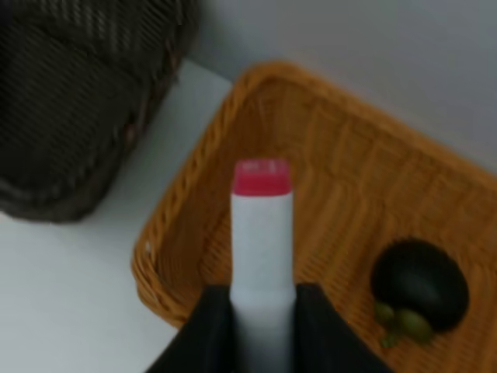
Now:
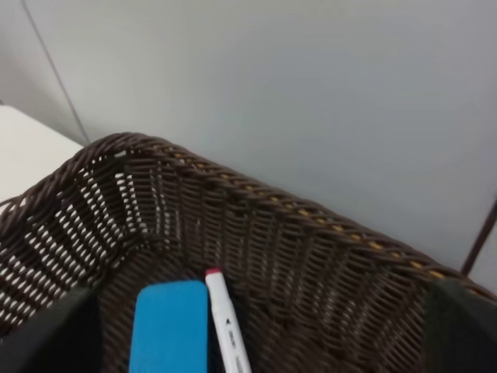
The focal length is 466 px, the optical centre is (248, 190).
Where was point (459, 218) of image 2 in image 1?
out of view
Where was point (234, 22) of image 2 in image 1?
out of view
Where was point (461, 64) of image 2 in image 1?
out of view
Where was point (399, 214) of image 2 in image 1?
out of view
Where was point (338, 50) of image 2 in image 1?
out of view
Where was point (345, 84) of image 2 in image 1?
out of view
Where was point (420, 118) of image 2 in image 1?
out of view
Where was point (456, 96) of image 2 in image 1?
out of view
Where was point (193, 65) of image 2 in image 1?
out of view
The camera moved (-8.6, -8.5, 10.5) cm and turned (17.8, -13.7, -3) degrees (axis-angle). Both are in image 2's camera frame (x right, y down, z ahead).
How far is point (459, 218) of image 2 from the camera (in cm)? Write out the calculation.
Same point in image 1: out of view, so can't triangulate
Estimated depth ≈ 34.1 cm
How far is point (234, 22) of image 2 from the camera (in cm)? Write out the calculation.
Same point in image 1: out of view, so can't triangulate
Estimated depth ≈ 35.5 cm
